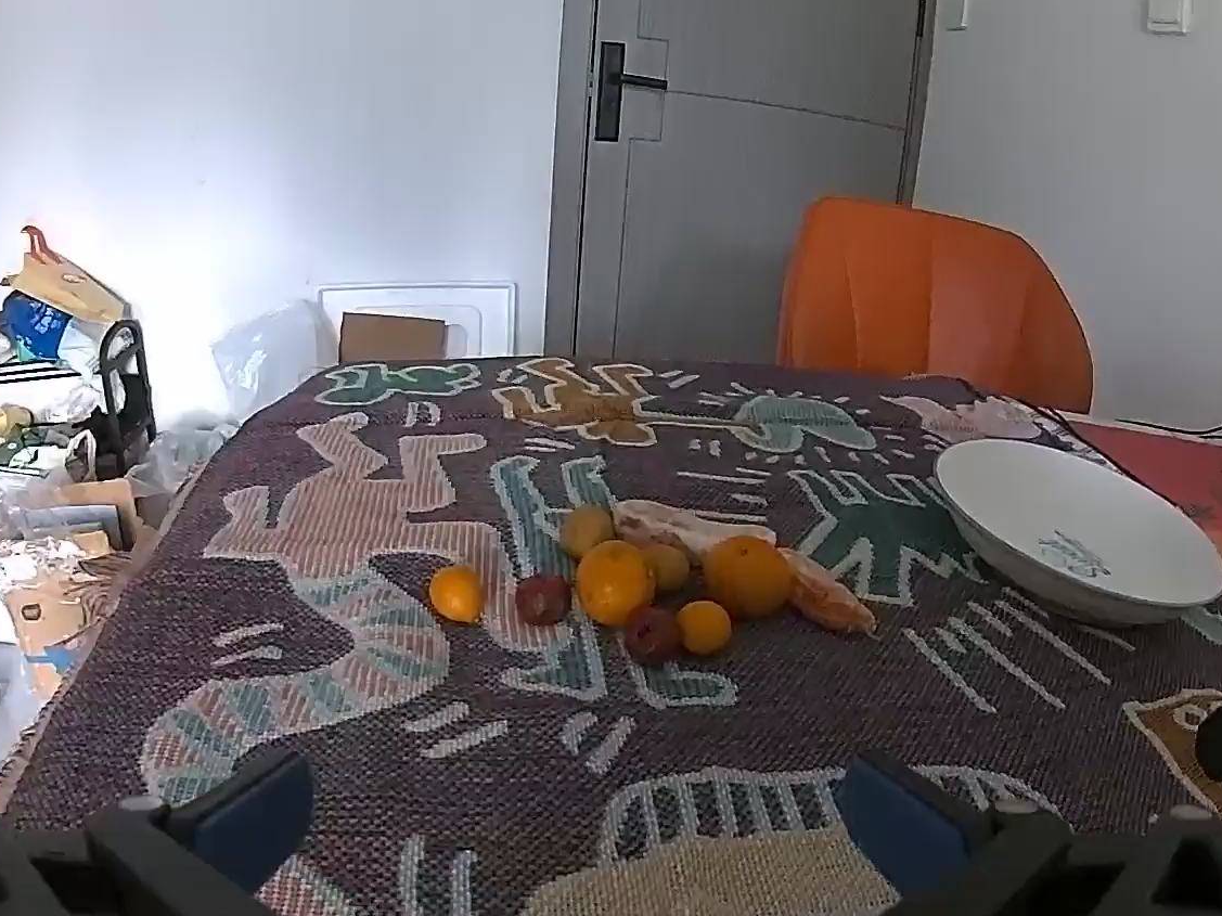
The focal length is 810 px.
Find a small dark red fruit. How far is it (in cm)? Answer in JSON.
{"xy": [540, 601], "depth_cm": 36.4}
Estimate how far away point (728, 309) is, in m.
1.881
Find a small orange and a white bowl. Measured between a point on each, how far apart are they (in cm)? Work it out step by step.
Small orange: pixel (613, 581), depth ≈ 35.6 cm
White bowl: pixel (1077, 532), depth ≈ 47.5 cm
Gap across the image ≈ 32.4 cm
Depth gap = 47.5 - 35.6 = 11.9 cm
Total distance = √(gap across the image² + depth gap²) = √(32.4² + 11.9²) = 34.5 cm
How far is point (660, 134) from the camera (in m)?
1.648
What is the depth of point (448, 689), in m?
0.321
